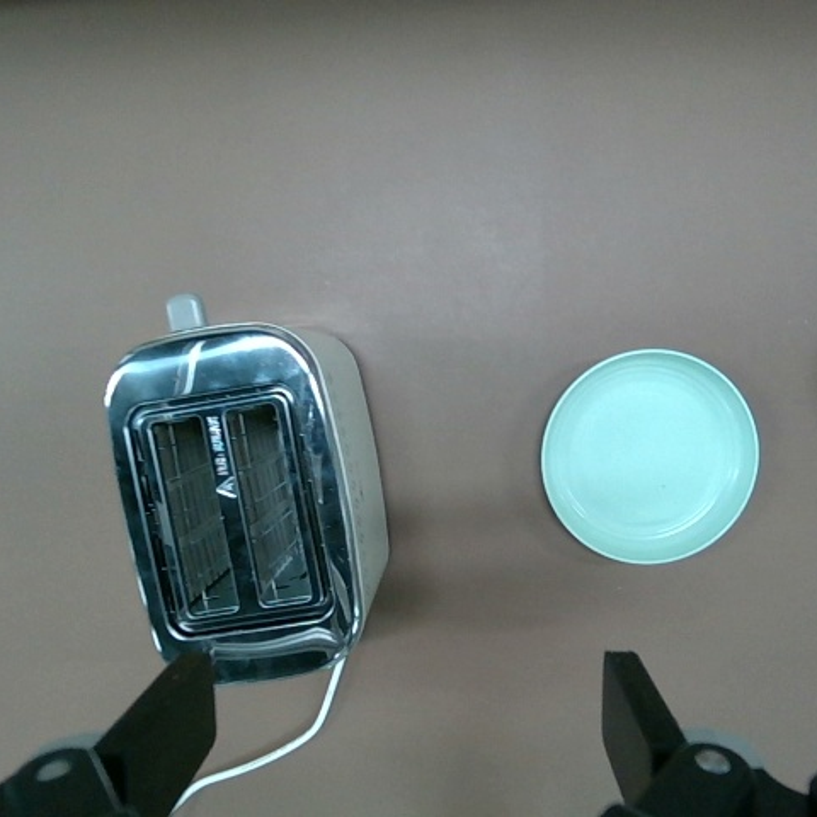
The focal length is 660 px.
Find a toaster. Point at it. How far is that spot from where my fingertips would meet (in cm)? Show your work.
Where the fingertips would meet: pixel (411, 665), depth ≈ 16.4 cm
Toaster: pixel (245, 446), depth ≈ 47.7 cm
Ahead = object depth - fingertip depth = 47.7 - 16.4 = 31.3 cm
Right of the fingertips ≈ -14.0 cm
Down from the fingertips ≈ -4.0 cm
Straight-line distance = √(ahead² + right² + down²) = √(31.3² + (-14.0)² + (-4.0)²) = 34.5 cm
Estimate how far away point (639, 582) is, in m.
0.64
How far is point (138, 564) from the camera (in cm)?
45.1
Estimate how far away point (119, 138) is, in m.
0.60
